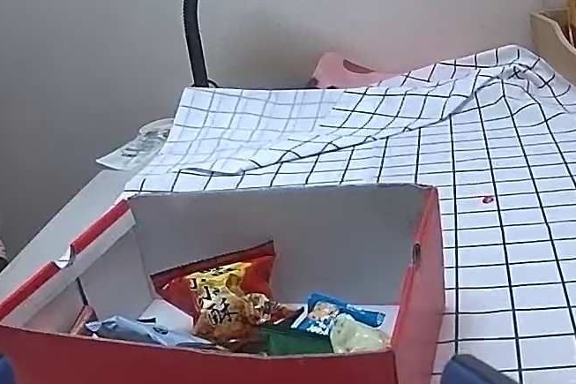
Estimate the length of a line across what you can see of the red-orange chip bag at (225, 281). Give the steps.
Physical size ≈ 9.5 cm
Edge pixels: (163, 299), (272, 268)
Size in the image = sqrt((272 - 163)^2 + (299 - 268)^2) = 113 px
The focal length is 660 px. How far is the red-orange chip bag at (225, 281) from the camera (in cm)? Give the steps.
Depth = focal length * physical size / size in the image = 660 * 9.5 / 113 = 55.5 cm
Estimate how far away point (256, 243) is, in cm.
56.6
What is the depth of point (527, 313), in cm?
48.3
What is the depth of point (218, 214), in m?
0.571
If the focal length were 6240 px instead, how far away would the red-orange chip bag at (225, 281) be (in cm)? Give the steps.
Depth = focal length * physical size / size in the image = 6240 * 9.5 / 113 = 524.6 cm
